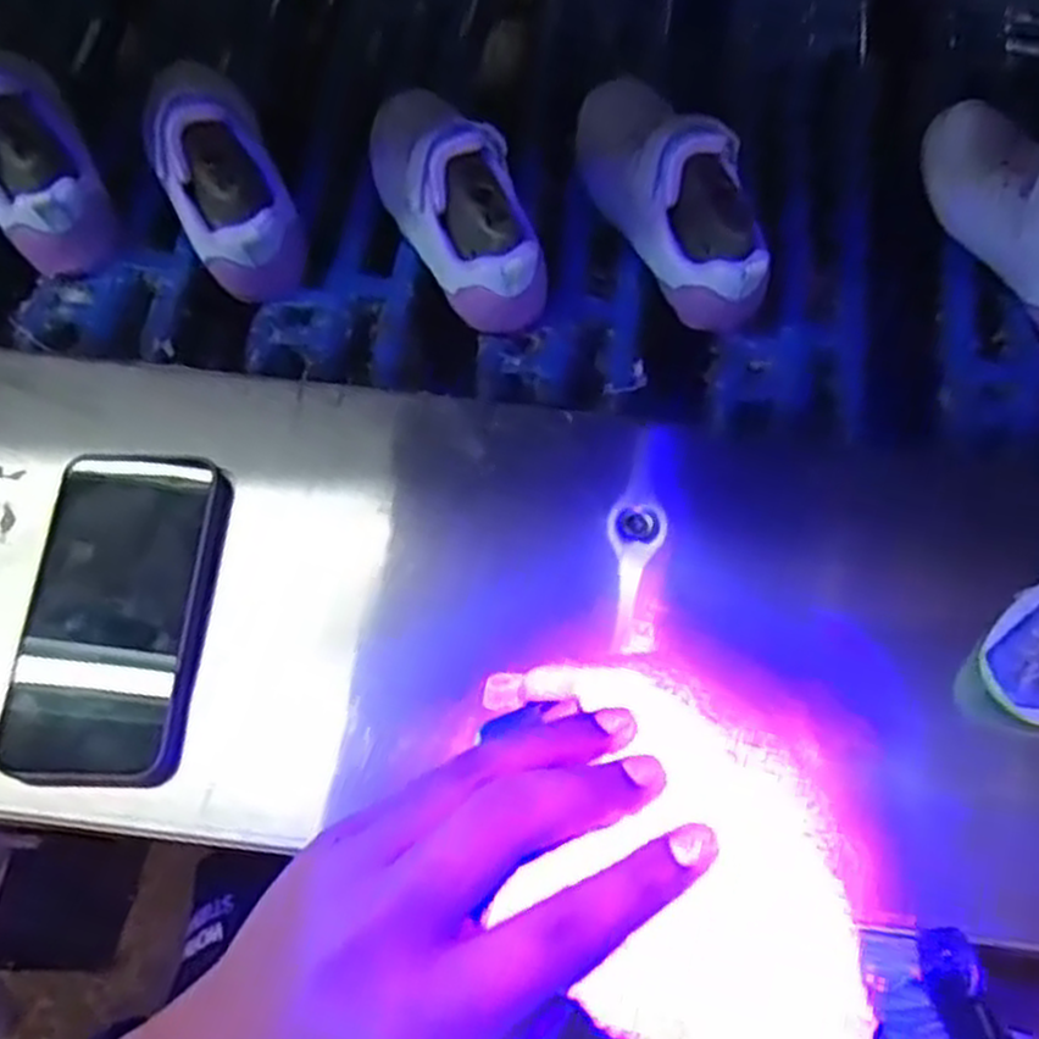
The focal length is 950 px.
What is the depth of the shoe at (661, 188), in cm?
57.9
